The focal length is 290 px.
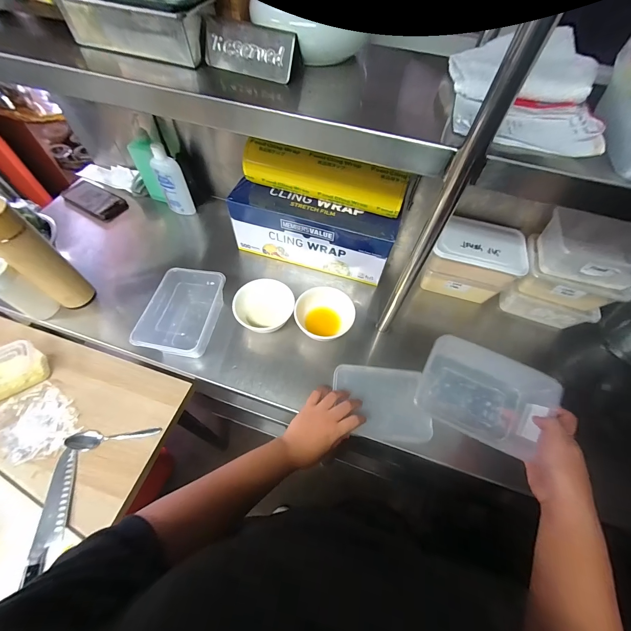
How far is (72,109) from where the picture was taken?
75.7cm

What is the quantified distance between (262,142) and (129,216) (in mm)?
473

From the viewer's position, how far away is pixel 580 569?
0.29 meters

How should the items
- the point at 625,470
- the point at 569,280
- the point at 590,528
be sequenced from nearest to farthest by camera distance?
the point at 590,528
the point at 569,280
the point at 625,470

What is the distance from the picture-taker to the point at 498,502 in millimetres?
711

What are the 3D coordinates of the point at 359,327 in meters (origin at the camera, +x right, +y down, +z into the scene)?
(0.114, 0.031, 0.748)

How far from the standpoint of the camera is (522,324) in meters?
0.67

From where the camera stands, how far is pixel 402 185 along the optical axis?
50.9cm

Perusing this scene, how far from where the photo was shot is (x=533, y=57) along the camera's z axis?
0.23 metres

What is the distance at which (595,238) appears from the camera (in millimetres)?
553

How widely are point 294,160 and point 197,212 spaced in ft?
1.20

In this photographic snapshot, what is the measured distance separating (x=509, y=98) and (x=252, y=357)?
0.50 meters

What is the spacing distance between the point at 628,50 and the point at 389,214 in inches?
12.51

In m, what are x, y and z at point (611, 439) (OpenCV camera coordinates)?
(0.721, 0.302, 0.706)

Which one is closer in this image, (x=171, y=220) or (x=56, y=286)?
(x=56, y=286)

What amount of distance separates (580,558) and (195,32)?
726 millimetres

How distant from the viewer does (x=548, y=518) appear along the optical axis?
0.33m

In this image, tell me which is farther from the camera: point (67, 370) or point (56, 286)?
point (67, 370)

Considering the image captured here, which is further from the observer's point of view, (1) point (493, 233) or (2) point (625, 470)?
(2) point (625, 470)

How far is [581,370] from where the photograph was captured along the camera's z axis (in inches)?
27.08

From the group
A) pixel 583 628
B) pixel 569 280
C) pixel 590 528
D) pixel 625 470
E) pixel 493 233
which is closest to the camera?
pixel 583 628

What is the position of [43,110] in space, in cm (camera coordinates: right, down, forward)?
(-121.0, -91.2, 128.7)

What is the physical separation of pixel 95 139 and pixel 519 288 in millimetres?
1174
